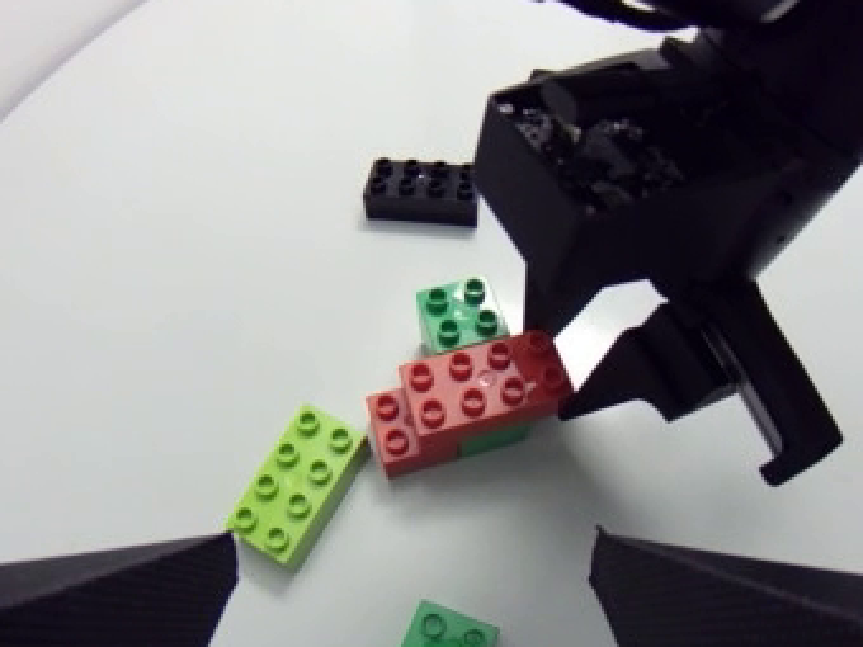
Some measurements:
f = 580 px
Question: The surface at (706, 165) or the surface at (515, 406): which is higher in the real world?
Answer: The surface at (706, 165)

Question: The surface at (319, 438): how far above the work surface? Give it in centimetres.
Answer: 2.0 centimeters

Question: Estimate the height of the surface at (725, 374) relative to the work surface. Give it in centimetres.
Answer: 10.4 centimeters

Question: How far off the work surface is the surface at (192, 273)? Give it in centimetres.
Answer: 0.0 centimeters

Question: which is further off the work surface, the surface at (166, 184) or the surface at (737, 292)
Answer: The surface at (737, 292)

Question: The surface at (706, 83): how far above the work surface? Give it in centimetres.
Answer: 17.0 centimeters

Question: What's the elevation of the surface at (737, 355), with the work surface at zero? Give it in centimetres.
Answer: 10.9 centimeters

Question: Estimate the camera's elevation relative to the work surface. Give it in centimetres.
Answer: 23.5 centimeters

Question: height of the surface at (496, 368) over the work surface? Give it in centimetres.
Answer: 4.0 centimeters

